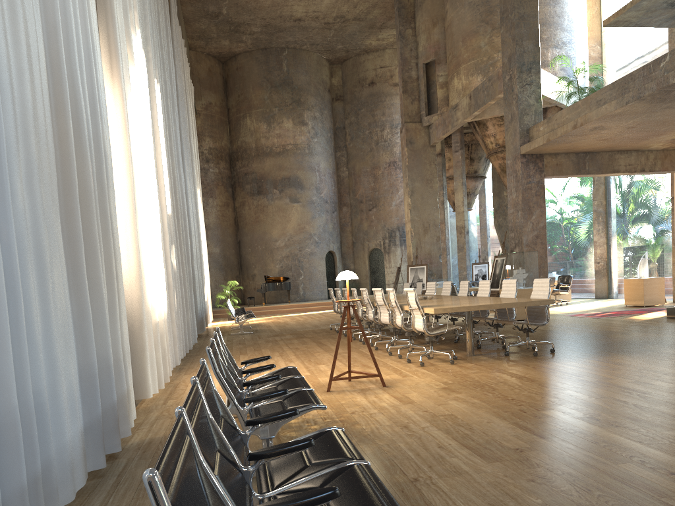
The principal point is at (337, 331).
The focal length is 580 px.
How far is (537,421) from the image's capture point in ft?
14.6

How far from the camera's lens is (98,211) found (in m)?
4.19

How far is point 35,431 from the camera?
101 inches

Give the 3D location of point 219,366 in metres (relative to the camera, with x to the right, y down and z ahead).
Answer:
(-0.77, 0.23, 3.77)

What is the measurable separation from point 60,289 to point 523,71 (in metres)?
13.2

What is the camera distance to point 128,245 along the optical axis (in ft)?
19.5

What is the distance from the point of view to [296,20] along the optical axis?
22992 mm

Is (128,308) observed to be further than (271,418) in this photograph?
Yes

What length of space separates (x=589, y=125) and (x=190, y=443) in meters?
11.8

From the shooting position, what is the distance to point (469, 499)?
301 cm

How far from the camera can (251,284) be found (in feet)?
88.7

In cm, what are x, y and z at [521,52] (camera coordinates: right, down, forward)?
(429, -649, 1348)

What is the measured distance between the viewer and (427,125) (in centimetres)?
2012

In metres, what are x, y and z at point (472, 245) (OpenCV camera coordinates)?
(10.14, -6.46, 43.56)

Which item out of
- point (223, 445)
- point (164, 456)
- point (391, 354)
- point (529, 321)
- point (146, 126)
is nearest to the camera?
point (164, 456)

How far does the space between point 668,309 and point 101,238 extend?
11.0m

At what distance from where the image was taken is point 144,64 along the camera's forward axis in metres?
7.76

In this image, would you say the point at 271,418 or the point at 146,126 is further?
the point at 146,126

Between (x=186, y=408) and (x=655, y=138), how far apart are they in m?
14.2

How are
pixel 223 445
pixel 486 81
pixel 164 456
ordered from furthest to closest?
pixel 486 81 > pixel 223 445 > pixel 164 456

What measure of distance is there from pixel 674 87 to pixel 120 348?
9.30 meters

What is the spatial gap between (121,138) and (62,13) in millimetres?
2161
